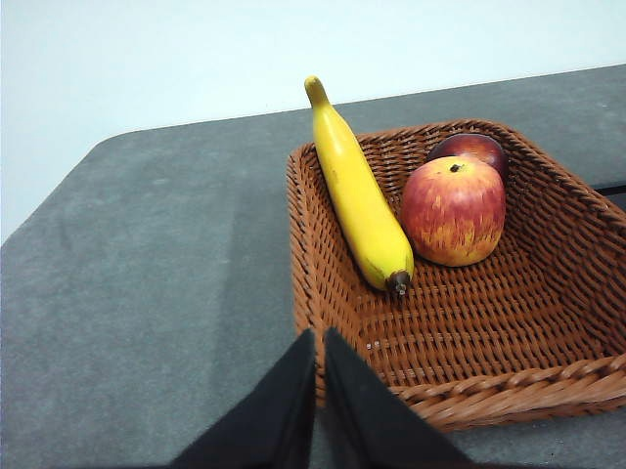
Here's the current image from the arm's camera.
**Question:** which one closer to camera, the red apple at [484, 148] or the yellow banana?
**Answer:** the yellow banana

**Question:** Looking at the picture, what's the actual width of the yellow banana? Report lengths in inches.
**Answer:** 1.5 inches

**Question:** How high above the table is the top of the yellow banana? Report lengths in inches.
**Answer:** 4.4 inches

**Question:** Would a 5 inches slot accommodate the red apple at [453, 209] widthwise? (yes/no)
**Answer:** yes

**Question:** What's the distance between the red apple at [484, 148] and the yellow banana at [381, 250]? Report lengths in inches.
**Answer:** 5.0 inches

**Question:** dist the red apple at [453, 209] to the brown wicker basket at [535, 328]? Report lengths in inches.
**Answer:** 3.3 inches

